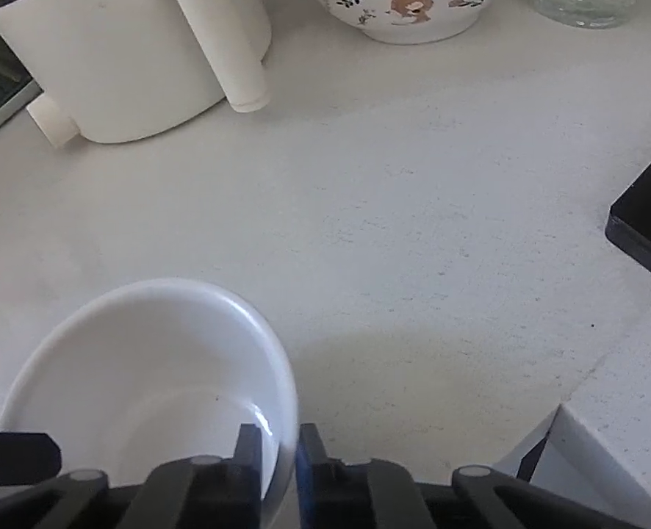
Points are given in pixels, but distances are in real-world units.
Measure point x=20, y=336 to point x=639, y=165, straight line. roughly 33.6 centimetres
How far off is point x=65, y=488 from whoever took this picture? roughly 7.8 centimetres
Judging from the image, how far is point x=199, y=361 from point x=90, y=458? roughly 5.5 centimetres
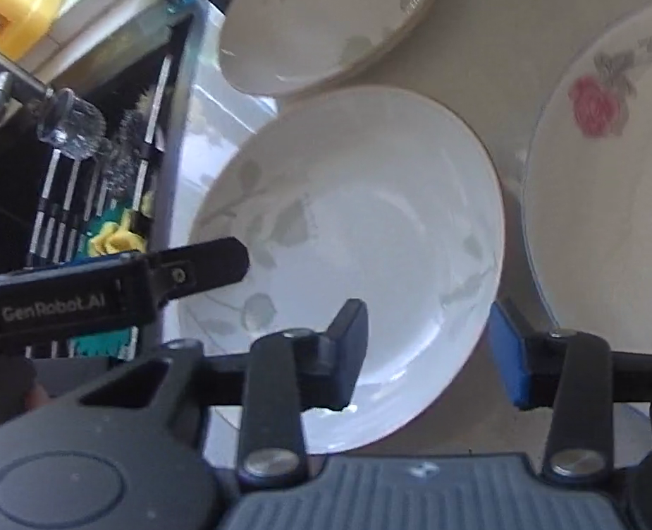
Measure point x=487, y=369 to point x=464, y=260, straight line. roughly 5.1 centimetres
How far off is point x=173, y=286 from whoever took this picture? roughly 20.4 centimetres
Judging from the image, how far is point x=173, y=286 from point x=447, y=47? roughly 21.0 centimetres
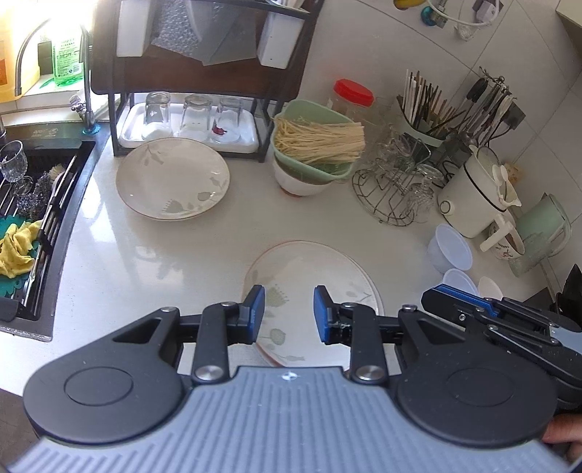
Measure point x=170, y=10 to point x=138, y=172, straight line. roughly 26.5 centimetres
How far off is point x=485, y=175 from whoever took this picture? roughly 51.8 centimetres
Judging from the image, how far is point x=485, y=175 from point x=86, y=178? roughly 82.7 centimetres
